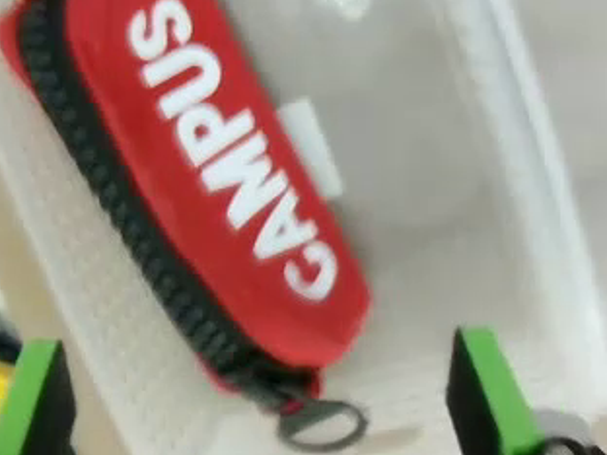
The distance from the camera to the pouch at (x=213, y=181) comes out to 30 cm.
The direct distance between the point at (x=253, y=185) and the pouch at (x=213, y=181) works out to 2 cm.
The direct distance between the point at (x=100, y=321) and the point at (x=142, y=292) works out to 4 cm.
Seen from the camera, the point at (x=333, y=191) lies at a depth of 34 cm.
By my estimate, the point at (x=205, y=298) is 26 cm from the camera.
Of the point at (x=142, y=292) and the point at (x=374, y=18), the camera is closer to the point at (x=374, y=18).
